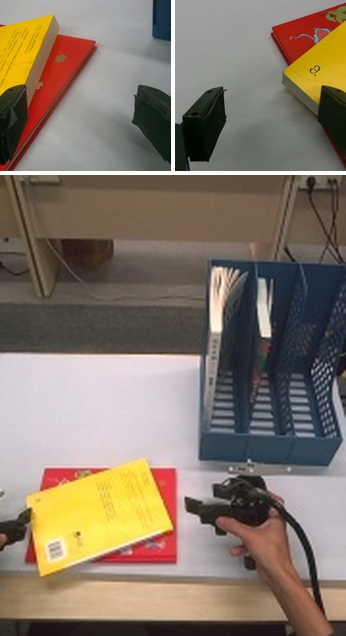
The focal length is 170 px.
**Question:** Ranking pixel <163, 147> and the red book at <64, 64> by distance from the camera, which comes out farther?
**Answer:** the red book at <64, 64>

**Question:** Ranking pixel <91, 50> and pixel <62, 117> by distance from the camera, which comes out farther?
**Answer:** pixel <91, 50>

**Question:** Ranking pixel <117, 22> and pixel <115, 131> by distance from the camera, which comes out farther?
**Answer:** pixel <117, 22>

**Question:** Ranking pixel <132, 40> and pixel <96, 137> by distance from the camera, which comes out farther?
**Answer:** pixel <132, 40>

